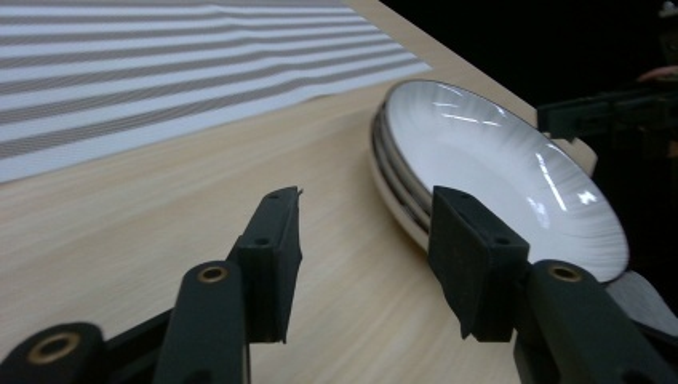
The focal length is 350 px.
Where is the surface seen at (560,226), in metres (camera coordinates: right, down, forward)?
(0.162, 0.025, 0.252)

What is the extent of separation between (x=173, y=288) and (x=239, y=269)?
98 mm

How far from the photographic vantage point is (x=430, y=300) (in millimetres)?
195

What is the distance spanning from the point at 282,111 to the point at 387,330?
0.171m

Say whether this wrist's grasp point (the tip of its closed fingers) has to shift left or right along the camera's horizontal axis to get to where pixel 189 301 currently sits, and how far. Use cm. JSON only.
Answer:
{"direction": "left", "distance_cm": 3.6}

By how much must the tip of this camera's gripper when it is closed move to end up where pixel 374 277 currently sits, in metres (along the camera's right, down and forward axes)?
(0.010, 0.040, 0.078)

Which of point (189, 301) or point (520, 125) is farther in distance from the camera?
point (520, 125)

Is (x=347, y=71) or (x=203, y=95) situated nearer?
(x=203, y=95)

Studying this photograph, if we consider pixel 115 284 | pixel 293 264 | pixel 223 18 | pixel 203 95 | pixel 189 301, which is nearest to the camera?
pixel 189 301

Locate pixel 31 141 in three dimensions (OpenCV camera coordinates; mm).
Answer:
(-151, -25, 169)

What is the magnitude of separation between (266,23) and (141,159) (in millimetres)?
230

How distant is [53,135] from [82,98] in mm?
34

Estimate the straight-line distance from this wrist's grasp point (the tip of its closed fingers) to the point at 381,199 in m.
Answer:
0.125

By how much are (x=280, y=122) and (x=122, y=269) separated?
0.144 meters

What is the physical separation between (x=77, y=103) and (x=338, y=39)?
0.277 m

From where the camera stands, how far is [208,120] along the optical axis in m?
0.225

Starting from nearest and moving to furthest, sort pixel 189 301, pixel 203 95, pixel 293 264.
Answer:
pixel 189 301 < pixel 293 264 < pixel 203 95

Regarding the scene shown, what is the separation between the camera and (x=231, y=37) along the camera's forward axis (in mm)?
307

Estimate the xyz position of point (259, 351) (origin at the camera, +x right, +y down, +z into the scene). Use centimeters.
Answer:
(-3.3, 6.6, 14.4)

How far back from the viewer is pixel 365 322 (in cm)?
17.2

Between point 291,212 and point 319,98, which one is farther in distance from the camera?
point 319,98

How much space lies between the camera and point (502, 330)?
75 mm

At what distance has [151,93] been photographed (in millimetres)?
222

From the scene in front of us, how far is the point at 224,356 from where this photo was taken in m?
0.050

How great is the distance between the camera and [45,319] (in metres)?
0.124

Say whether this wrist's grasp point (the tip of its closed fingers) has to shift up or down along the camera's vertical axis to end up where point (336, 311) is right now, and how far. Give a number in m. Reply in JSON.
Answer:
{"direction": "down", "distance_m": 0.051}

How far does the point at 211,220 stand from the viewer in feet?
0.582
